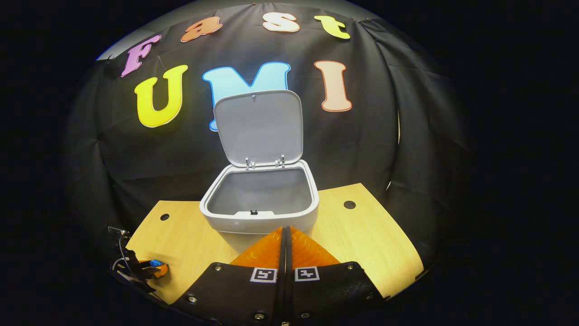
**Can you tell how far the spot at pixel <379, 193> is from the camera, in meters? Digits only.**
0.768

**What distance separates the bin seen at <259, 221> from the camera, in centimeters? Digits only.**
18.8

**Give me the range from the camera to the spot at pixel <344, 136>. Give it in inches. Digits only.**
24.1

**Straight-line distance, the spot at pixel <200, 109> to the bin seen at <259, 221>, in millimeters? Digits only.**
506

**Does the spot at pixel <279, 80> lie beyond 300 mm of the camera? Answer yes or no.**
Yes.

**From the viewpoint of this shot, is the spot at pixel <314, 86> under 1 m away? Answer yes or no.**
Yes.

